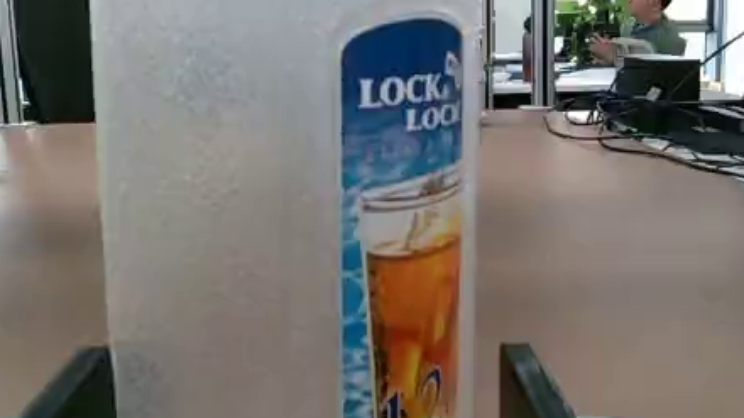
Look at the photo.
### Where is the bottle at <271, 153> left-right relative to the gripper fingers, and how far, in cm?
0.5 to the left

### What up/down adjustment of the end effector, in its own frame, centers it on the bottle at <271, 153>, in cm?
5.3 up

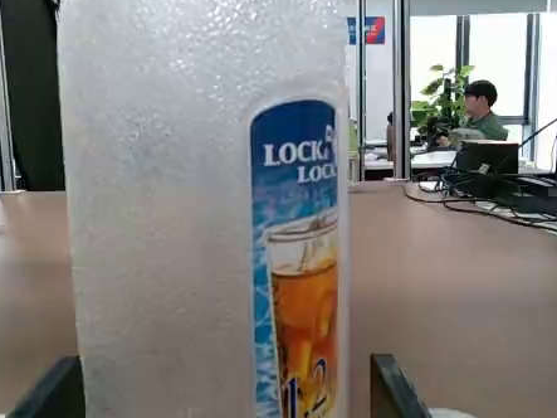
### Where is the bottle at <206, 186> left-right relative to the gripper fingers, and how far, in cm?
0.4 to the left

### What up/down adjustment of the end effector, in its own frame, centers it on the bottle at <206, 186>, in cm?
5.9 up

